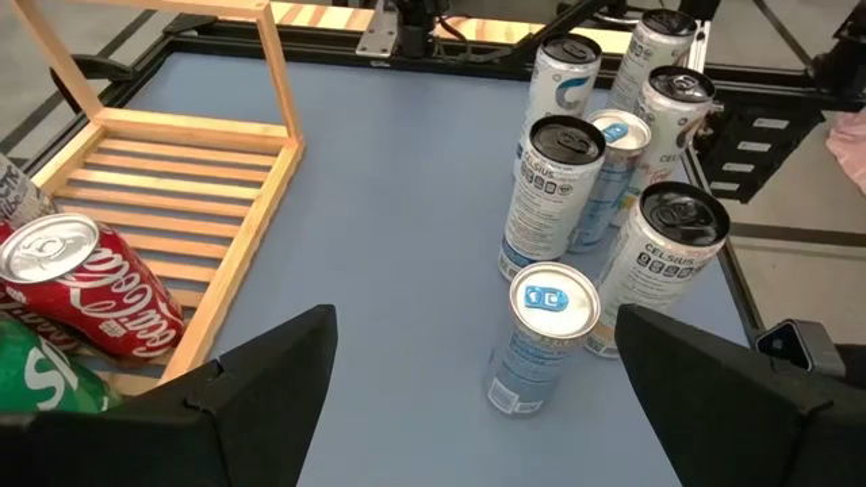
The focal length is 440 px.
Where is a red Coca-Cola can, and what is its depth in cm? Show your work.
Pixel: (76, 276)
Edges: (71, 324), (121, 238)
Size in pixels = √((121 - 71)² + (324 - 238)²) = 99 px
True size ≈ 6.2 cm
Depth = focal length × true size / size in pixels = 440 × 6.2 / 99 = 27.6 cm
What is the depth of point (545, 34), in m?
0.573
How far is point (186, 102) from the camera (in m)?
0.572
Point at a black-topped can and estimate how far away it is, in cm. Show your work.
Pixel: (671, 236)
Edges: (614, 245), (681, 295)
Size in pixels = √((681 - 614)² + (295 - 245)²) = 84 px
True size ≈ 5.4 cm
Depth = focal length × true size / size in pixels = 440 × 5.4 / 84 = 28.3 cm
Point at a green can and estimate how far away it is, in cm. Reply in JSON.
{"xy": [46, 383], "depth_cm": 24.3}
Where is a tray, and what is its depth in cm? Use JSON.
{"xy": [176, 176], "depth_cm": 48.1}
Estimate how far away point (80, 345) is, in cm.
33.0
